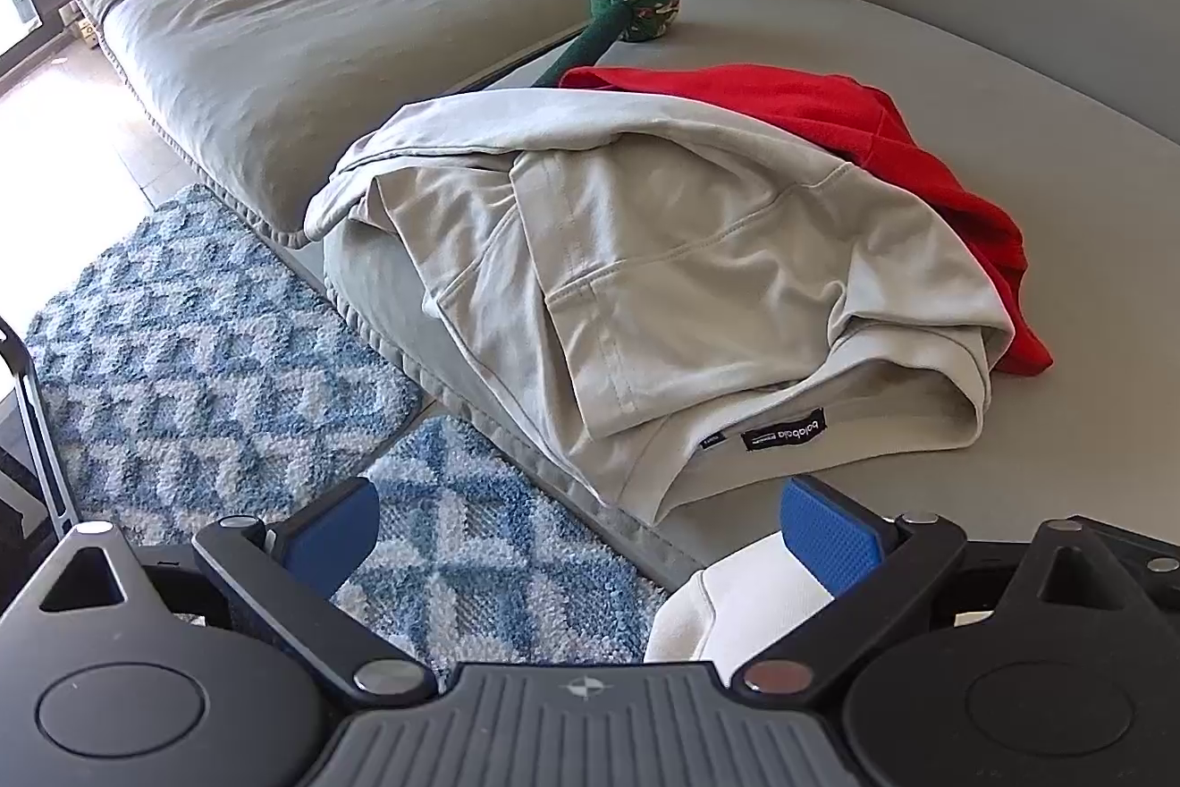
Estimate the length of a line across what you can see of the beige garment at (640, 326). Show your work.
True span ≈ 18.9 cm
Opposite edges: (569, 470), (744, 117)
Span in the image = √((744 - 569)² + (470 - 117)²) = 394 px
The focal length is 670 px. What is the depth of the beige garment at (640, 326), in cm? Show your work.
Distance from the camera = focal length × true span / span in the image = 670 × 18.9 / 394 = 32.1 cm
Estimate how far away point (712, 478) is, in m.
0.293
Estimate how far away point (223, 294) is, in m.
0.919
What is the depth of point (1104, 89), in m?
0.519
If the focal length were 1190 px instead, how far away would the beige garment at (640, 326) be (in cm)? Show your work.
Distance from the camera = focal length × true span / span in the image = 1190 × 18.9 / 394 = 57.1 cm
